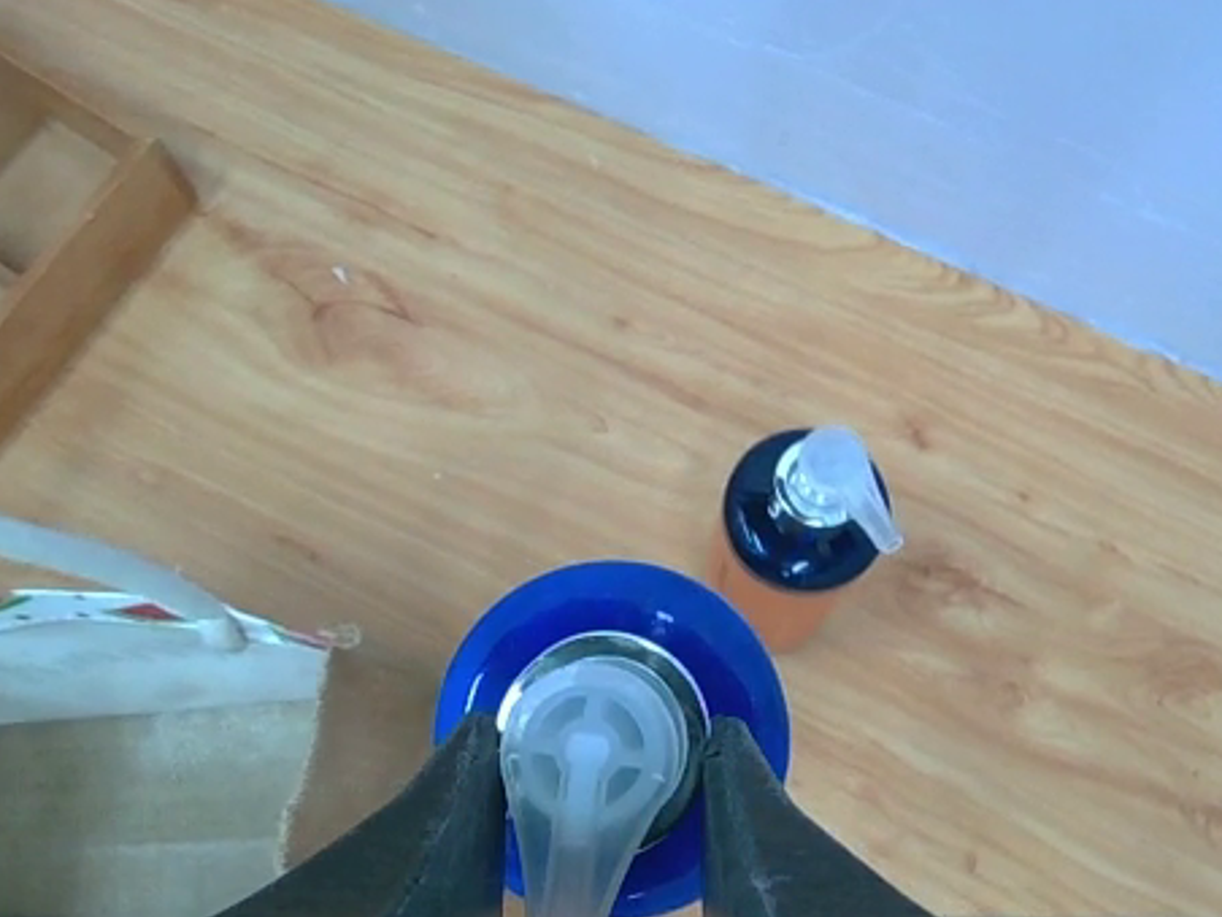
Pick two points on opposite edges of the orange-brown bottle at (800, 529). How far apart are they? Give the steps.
True size: about 5.3 cm
Opposite edges: (737, 466), (852, 581)
Apparent size = sqrt((852 - 737)^2 + (581 - 466)^2) = 163 px
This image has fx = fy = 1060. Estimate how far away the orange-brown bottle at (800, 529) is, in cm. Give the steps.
Distance from the camera = focal length * true size / apparent size = 1060 * 5.3 / 163 = 34.5 cm
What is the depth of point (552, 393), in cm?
49.4
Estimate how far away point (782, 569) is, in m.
0.344
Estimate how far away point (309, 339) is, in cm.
49.8
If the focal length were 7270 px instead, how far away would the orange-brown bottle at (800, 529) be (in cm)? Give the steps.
Distance from the camera = focal length * true size / apparent size = 7270 * 5.3 / 163 = 236.4 cm
